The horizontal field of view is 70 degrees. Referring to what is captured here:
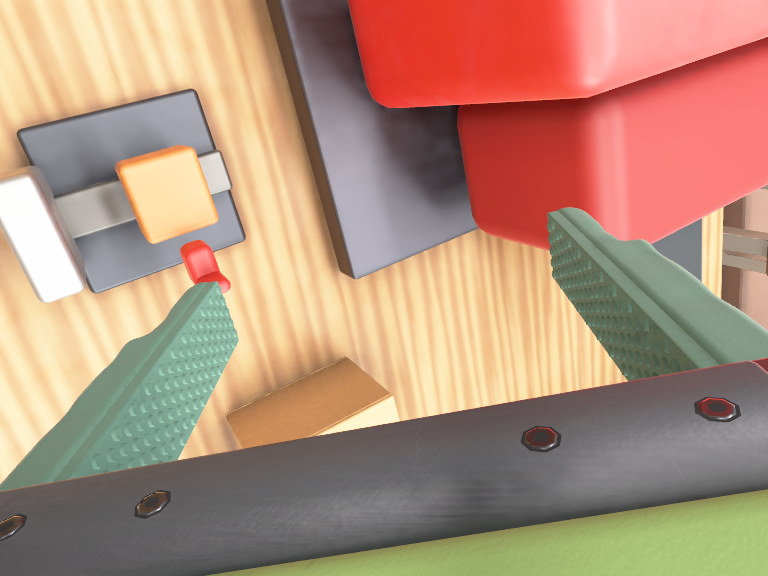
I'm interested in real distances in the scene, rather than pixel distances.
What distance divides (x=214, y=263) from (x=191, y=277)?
0.017m

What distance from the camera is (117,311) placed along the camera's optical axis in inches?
15.07

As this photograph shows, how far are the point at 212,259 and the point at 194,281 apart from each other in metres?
0.017

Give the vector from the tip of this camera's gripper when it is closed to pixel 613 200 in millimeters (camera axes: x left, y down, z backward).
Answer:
(-129, -47, -124)

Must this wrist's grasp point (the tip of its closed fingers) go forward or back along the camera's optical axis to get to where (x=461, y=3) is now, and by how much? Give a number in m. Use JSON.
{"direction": "forward", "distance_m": 0.083}

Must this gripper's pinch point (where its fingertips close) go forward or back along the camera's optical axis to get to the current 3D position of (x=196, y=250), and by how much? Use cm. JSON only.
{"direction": "forward", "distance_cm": 12.6}

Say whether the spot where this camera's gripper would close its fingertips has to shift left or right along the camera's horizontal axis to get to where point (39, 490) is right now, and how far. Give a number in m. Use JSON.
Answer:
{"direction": "left", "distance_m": 0.050}

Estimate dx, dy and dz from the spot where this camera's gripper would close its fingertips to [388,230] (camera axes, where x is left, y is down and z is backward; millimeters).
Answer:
(-3, -43, -251)

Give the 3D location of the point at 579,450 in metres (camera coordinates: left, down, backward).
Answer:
(-0.023, 0.019, -0.064)

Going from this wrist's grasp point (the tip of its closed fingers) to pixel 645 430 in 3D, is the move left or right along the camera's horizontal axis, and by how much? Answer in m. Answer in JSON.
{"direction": "right", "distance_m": 0.030}

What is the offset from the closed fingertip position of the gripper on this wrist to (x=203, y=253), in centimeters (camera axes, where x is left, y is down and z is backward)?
(10.4, -1.7, -12.7)

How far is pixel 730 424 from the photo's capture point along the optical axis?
0.204 ft

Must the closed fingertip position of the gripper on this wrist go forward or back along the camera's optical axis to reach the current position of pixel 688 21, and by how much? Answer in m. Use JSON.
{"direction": "forward", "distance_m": 0.055}

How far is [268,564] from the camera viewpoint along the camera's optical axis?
0.200 feet

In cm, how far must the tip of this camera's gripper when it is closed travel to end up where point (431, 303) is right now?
33.2

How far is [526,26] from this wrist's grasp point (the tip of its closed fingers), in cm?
13.8

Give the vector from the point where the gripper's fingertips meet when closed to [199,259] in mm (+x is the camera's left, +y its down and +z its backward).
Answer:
(106, -13, -127)

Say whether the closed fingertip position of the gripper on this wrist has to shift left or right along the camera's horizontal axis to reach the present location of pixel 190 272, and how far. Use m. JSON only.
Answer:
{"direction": "left", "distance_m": 0.112}

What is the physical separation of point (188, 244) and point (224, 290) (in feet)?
0.145

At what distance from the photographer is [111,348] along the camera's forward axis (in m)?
0.387
